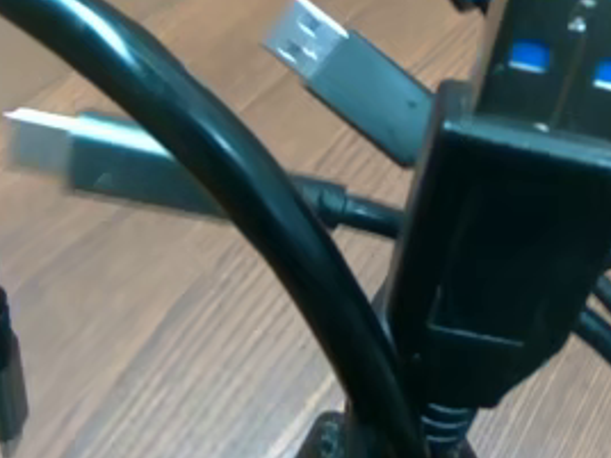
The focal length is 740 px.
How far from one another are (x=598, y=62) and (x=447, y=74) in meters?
0.57

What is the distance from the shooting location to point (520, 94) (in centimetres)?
7.4

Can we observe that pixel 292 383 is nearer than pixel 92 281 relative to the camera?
Yes

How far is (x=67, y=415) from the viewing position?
473 mm

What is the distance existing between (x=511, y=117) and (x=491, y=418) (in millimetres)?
385

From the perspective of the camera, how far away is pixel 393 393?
81 mm

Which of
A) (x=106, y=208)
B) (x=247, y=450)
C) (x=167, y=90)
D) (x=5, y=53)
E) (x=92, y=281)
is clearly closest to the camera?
(x=167, y=90)

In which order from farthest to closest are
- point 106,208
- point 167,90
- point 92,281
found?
point 106,208 > point 92,281 > point 167,90

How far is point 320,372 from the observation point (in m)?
0.46

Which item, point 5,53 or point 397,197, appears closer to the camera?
point 397,197

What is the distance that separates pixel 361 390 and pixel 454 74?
57.3 cm

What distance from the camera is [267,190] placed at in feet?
0.24

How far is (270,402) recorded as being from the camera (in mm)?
458

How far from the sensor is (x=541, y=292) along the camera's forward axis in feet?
0.27

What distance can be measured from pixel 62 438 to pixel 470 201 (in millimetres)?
436

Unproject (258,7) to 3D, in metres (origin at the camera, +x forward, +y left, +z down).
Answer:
(0.711, 0.043, -0.212)

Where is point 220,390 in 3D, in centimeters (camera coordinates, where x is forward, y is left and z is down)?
(46.7, 5.0, 9.8)

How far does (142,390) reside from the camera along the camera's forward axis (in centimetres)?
47.5

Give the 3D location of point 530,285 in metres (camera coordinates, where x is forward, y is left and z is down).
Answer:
(0.082, -0.026, 0.007)

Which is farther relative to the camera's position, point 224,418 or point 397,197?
point 397,197

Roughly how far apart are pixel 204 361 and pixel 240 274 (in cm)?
6.6

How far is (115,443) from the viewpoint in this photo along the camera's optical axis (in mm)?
456

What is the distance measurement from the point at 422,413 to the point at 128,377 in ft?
1.36
